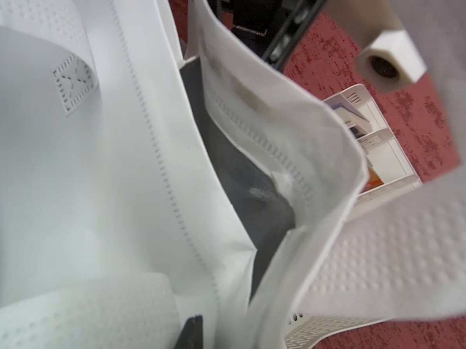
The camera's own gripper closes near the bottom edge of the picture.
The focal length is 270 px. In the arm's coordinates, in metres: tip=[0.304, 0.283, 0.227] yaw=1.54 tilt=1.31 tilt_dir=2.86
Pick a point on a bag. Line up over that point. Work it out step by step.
Bag: pixel (50, 233)
Spot straight below the gripper: (220, 332)
Gap right in the image ≈ -0.057 m
Gap up in the image ≈ 0.033 m
Image right, in the arm's axes = (cos(yaw), sin(yaw)) = (cos(1.54), sin(1.54)) = (0.031, 1.000)
Image up, in the arm's axes = (-sin(yaw), cos(yaw)) = (-1.000, 0.031)
Move = gap right × image right + gap up × image up = -0.057 × (0.031, 1.000) + 0.033 × (-1.000, 0.031) = (-0.035, -0.056) m
Goal = tip + move = (0.304, 0.283) + (-0.035, -0.056) = (0.269, 0.227) m
Distance to move = √((-0.035)² + (-0.056)²) = 0.066 m
Lined up already (within 0.02 m)? 0.066 ≥ 0.02, so no
